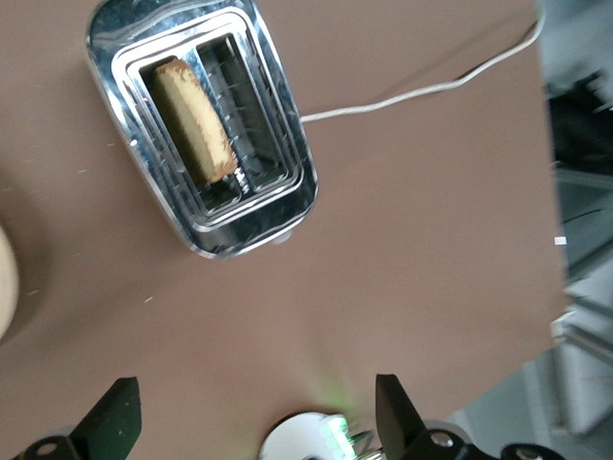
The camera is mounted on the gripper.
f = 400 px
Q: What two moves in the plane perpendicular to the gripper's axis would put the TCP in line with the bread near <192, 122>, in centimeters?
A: left 6.2 centimeters and up 13.3 centimeters
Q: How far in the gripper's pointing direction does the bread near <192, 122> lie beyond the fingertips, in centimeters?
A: 17.2 centimeters
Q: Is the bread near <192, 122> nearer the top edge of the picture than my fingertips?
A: yes
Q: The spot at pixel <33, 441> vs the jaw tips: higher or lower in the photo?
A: lower
